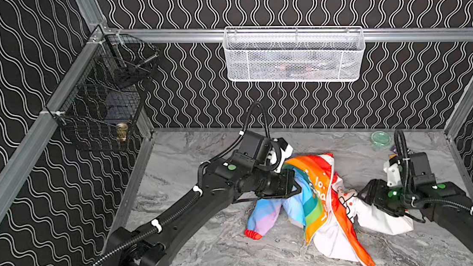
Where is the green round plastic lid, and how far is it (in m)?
(379, 137), 1.182 m
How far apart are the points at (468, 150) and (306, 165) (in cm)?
62.5
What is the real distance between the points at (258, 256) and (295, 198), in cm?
23.7
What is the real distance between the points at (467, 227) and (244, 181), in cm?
40.0
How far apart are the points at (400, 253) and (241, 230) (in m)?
0.47
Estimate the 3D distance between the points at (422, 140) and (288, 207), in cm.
68.1
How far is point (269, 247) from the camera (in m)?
0.93
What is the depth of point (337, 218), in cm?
92.6
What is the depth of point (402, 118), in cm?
122.8
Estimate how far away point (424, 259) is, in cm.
90.6
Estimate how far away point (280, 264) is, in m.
0.90
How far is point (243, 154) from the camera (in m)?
0.66
